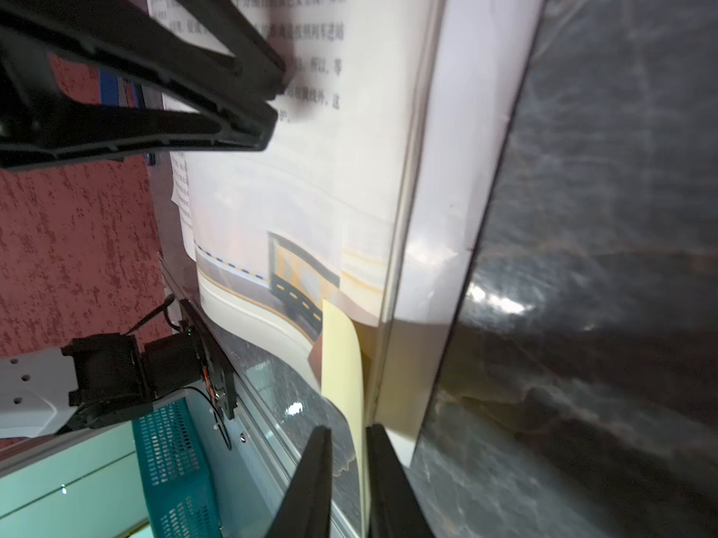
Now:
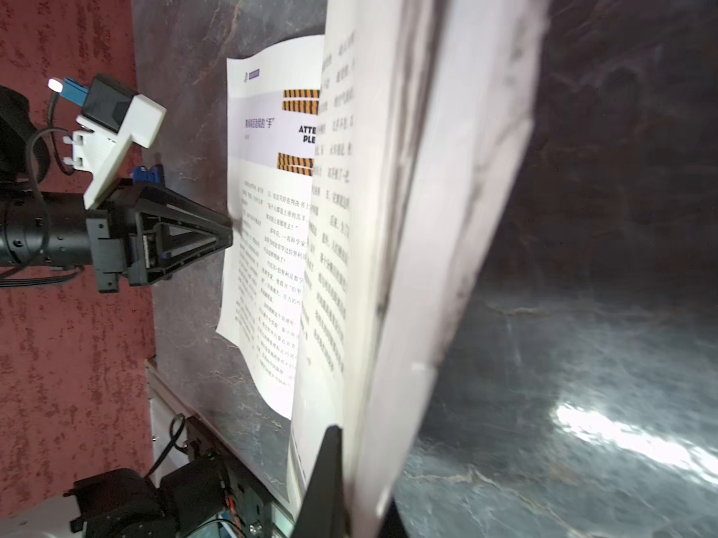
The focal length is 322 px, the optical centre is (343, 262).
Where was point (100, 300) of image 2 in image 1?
[105, 191]
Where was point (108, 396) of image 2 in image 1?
[125, 282]
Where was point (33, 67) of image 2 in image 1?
out of view
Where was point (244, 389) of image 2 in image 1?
hidden
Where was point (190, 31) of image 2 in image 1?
out of view
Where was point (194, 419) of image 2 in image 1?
[185, 301]
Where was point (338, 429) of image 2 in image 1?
moved
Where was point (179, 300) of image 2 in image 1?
[162, 185]
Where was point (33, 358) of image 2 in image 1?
[51, 241]
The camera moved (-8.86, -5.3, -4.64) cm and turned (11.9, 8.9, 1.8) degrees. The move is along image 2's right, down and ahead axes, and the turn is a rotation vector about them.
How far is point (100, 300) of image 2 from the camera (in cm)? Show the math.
In image 1: (105, 191)
Lens distortion: small
With the camera's turn undone = (105, 191) rotated by (-11.9, -8.9, -1.8) degrees = (23, 263)
Shift in x = 23 - 100 = -77 px
Pixels from centre = 23 - 343 = -320 px
Depth = (focal length * move right - pixels from centre * move ahead) / shift = (322 * (-8.86) - (-320) * (-4.64)) / (-77) = (-2852.92 - 1484.8) / (-77) = -4337.72 / (-77) = 56.3 cm
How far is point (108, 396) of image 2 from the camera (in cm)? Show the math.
In image 1: (125, 282)
Lens distortion: small, but non-square pixels can throw off triangulation
Depth: about 58.2 cm
